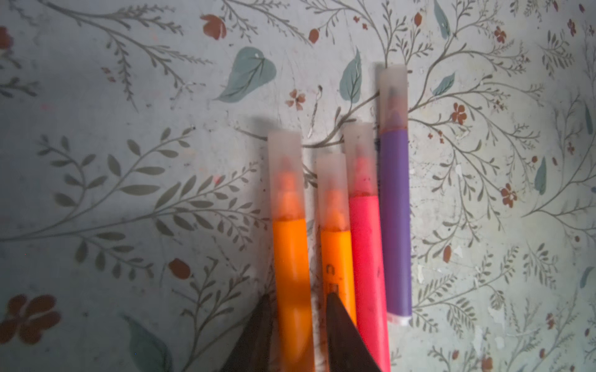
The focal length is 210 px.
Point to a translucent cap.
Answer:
(286, 174)

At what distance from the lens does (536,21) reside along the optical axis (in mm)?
193

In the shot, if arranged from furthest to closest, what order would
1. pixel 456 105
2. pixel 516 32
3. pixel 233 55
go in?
1. pixel 516 32
2. pixel 456 105
3. pixel 233 55

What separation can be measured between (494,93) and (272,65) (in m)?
0.179

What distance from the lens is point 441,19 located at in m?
0.151

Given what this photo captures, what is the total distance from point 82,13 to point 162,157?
0.060m

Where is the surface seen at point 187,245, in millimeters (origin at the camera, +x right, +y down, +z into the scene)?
(-48, 24, 89)

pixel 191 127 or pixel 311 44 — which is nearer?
pixel 191 127

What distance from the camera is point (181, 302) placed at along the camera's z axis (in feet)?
0.287

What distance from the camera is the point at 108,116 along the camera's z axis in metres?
0.083

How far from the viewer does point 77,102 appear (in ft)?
0.264

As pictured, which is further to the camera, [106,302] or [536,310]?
[536,310]

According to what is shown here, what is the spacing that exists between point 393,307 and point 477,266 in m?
0.086

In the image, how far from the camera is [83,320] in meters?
0.077

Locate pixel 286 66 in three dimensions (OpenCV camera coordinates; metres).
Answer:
(-0.006, -0.058, 0.109)

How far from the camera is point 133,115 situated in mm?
86

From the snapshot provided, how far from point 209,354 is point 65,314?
0.177ft

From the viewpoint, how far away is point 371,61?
0.128 meters
